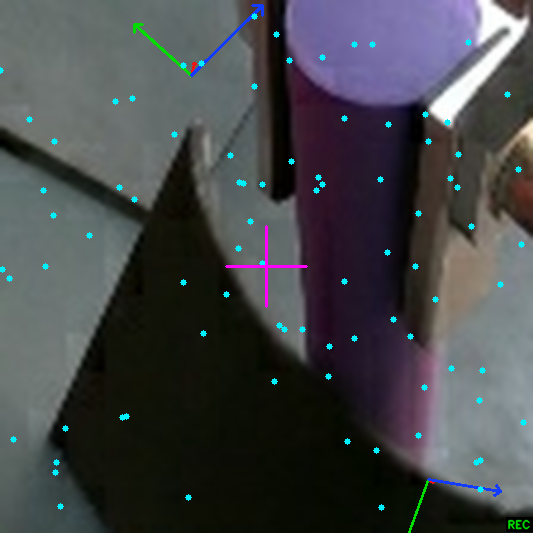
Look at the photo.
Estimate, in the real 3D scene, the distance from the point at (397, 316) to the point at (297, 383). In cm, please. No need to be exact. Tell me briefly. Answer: ~3 cm
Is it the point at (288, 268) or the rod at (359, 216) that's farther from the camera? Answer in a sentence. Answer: That would be the point at (288, 268).
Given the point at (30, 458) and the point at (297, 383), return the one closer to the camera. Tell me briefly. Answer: the point at (297, 383)
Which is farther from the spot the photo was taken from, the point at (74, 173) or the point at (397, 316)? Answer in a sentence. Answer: The point at (74, 173), it's more distant.
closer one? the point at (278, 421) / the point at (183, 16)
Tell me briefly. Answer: The point at (278, 421).
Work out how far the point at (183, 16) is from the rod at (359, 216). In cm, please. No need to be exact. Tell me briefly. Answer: 42 cm
